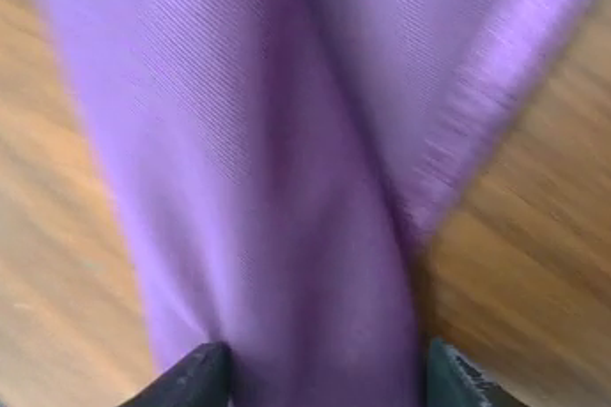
Side offset from my fingertips to the soft plum-purple cloth napkin at 305,29, in centimetres?
left by 0.4

What's the range from the camera to the soft plum-purple cloth napkin at 305,29, in centimetres? Just the number.
12.5

